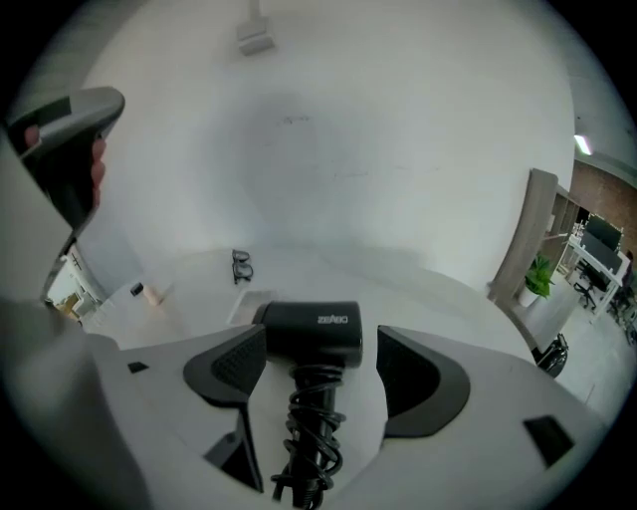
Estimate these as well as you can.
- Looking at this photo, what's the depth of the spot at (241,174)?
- It's about 34.5 cm away.
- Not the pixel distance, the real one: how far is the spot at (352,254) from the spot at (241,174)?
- Around 38.3 cm.
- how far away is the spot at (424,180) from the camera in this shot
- It's roughly 33.8 cm from the lens.
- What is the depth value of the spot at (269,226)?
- Approximately 41.9 cm.
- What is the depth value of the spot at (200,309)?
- About 24.3 cm.
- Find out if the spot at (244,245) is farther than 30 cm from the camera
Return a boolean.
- True
